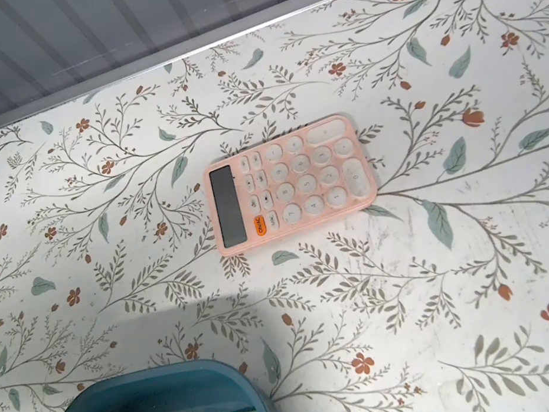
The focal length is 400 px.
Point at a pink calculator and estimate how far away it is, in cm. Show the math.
Position in the image: (301, 179)
Edge pixels: (211, 214), (363, 155)
Apparent size = √((363 - 211)² + (214 - 155)²) = 163 px
Physical size ≈ 14.0 cm
Depth = focal length · physical size / apparent size = 400 · 14.0 / 163 = 34.4 cm
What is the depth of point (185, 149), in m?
0.411
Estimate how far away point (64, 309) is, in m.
0.390
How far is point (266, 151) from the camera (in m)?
0.362
